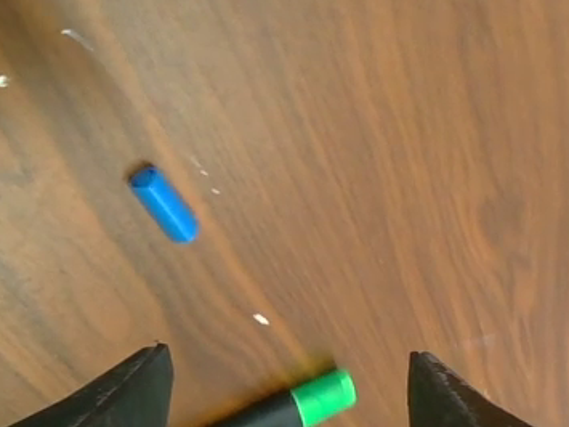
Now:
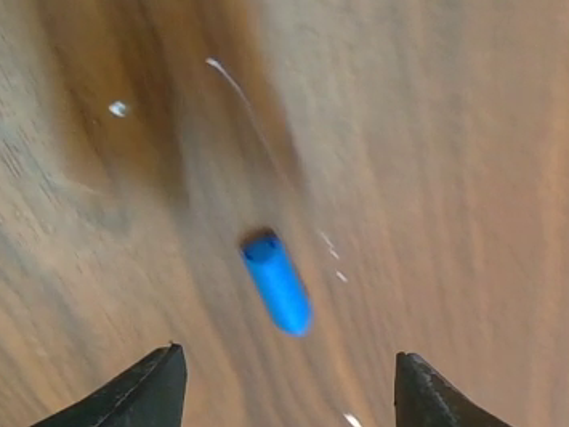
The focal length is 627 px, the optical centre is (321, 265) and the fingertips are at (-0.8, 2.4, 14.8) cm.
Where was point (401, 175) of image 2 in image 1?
[240, 98]
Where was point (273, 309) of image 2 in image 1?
[167, 229]
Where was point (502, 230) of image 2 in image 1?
[333, 129]
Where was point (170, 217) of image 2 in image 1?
[64, 164]
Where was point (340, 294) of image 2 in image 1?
[219, 207]
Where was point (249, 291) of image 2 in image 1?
[143, 216]
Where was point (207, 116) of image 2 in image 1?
[74, 75]
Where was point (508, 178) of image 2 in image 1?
[325, 86]
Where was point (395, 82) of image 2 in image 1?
[213, 23]
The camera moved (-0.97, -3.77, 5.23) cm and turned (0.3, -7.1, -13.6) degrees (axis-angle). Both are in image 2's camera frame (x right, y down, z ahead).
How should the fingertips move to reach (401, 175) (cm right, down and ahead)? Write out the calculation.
In image 1: (240, 98)
Lens distortion: small
Corrected for the turn = (240, 98) rotated by (-0.3, 7.1, 13.6) degrees = (358, 97)
Disparity in y = 97 - 175 = -78 px
Pixels from centre = 97 - 265 = -168 px
Depth = (focal length * move down - pixels from centre * move ahead) / disparity = (627 * (-3.77) - (-168) * 5.23) / (-78) = (-2363.79 - (-878.64)) / (-78) = -1485.15 / (-78) = 19.0 cm
Right of the camera = (x - centre x) * depth / focal length = (401 - 321) * 19.0 / 627 = 2.4 cm
Down from the camera = (y - centre y) * depth / focal length = (175 - 265) * 19.0 / 627 = -2.7 cm
Offset = (right, down, depth) - fingertips = (2.4, -2.7, 19.0) - (-0.8, 2.4, 14.8) = (3.2, -5.1, 4.2) cm
Is that point where the fingertips would close? no
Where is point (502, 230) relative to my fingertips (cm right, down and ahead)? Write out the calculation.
In image 1: (333, 129)
Lens distortion: small
Corrected for the turn = (333, 129) rotated by (-0.3, 7.1, 13.6) degrees = (442, 147)
Disparity in y = 147 - 230 = -83 px
Pixels from centre = 147 - 265 = -118 px
Depth = (focal length * move down - pixels from centre * move ahead) / disparity = (627 * (-3.77) - (-118) * 5.23) / (-83) = (-2363.79 - (-617.14)) / (-83) = -1746.65 / (-83) = 21.0 cm
Right of the camera = (x - centre x) * depth / focal length = (502 - 321) * 21.0 / 627 = 6.1 cm
Down from the camera = (y - centre y) * depth / focal length = (230 - 265) * 21.0 / 627 = -1.2 cm
Offset = (right, down, depth) - fingertips = (6.1, -1.2, 21.0) - (-0.8, 2.4, 14.8) = (6.9, -3.6, 6.2) cm
Is that point where the fingertips would close? no
